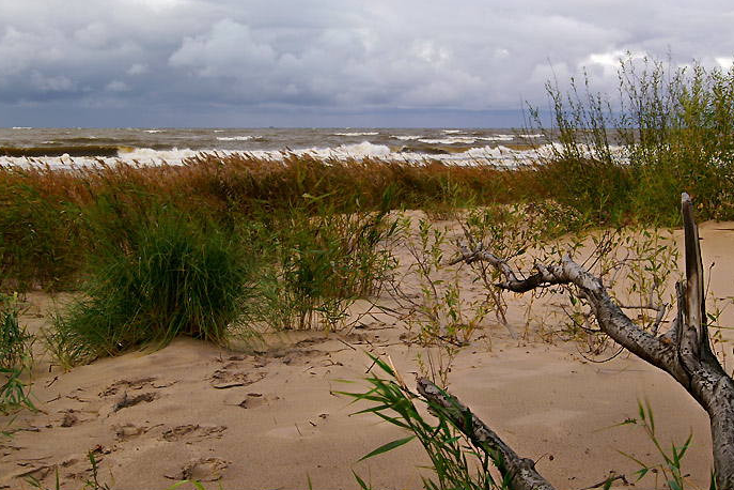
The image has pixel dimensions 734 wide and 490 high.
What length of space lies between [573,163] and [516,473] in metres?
6.34

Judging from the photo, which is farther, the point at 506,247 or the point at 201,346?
the point at 506,247

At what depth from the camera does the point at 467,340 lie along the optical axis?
3.66 m

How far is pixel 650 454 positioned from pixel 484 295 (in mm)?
2725

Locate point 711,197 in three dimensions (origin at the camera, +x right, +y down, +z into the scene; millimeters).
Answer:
(3519, -486, 6256)

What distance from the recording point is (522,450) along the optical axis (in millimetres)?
2359

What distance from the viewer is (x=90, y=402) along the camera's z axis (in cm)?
306

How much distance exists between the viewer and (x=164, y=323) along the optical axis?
12.6 ft

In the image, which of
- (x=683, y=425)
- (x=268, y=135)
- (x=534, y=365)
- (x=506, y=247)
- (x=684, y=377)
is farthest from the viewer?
(x=268, y=135)

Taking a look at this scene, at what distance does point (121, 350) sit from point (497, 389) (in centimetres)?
229

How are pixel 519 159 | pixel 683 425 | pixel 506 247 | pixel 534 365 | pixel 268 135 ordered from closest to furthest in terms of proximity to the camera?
pixel 683 425 < pixel 534 365 < pixel 506 247 < pixel 519 159 < pixel 268 135

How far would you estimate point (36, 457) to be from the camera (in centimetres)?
246

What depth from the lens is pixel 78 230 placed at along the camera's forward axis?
5476 millimetres

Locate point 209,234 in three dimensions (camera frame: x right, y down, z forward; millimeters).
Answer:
(-1037, -67, 4061)

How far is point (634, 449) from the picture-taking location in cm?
232

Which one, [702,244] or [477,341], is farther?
[702,244]

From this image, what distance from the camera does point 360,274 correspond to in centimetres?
489

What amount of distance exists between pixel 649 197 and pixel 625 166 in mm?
1546

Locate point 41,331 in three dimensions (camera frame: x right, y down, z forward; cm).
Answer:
(-209, 55, 395)

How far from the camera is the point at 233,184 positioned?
7.50 metres

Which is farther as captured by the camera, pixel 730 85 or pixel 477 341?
pixel 730 85

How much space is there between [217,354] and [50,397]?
898mm

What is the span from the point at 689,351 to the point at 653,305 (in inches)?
71.4
